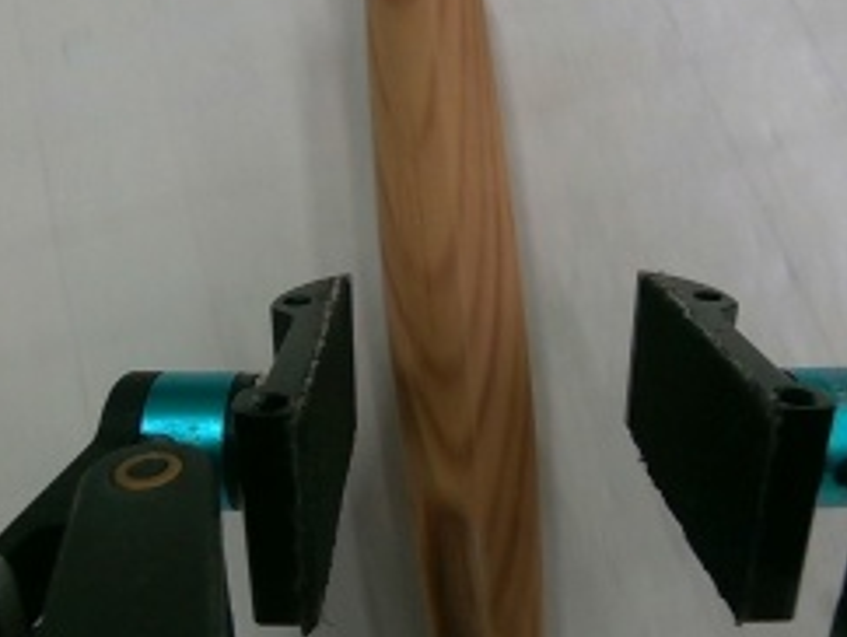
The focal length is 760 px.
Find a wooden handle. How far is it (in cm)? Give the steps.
Location: (456, 239)
Edge pixels: (385, 308), (521, 295)
Size in the image = √((521 − 385)² + (308 − 295)²) = 137 px
True size ≈ 2.0 cm
Depth = focal length × true size / size in the image = 760 × 2.0 / 137 = 11.1 cm
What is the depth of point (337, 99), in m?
0.138
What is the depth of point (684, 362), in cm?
8.3
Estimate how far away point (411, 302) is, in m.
0.109
